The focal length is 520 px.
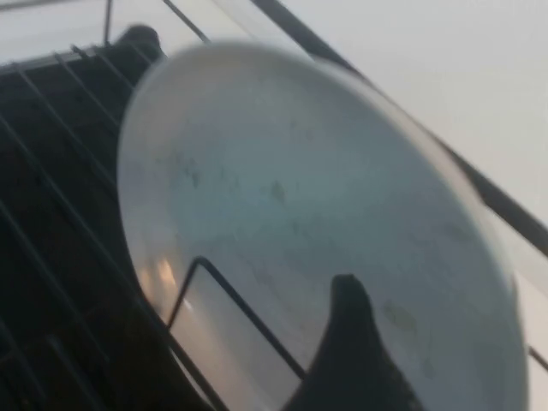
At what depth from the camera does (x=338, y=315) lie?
0.302 ft

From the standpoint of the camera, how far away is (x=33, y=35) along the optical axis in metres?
0.374

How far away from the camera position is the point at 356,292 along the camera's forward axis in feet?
0.335

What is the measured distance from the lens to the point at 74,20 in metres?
0.389

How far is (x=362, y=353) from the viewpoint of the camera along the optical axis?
8.0 cm

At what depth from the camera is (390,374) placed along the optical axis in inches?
2.92

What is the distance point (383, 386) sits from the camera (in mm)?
70
